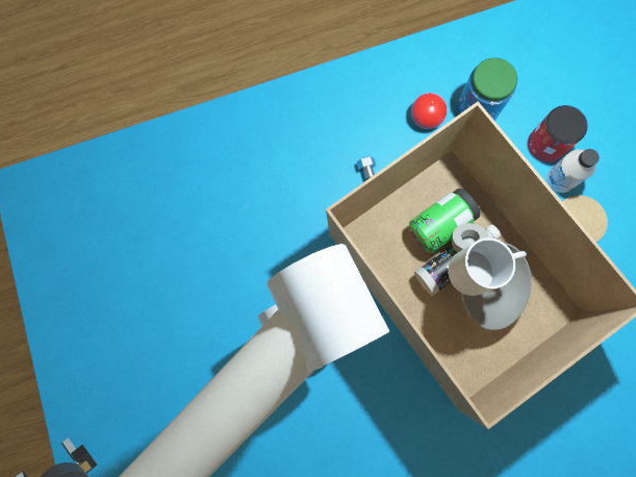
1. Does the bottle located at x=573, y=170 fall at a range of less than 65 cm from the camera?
No
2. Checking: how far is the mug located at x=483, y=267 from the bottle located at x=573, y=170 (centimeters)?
24.5 cm
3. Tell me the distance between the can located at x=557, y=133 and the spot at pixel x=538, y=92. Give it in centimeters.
17.1 cm
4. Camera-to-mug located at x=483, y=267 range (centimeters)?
92.9 cm
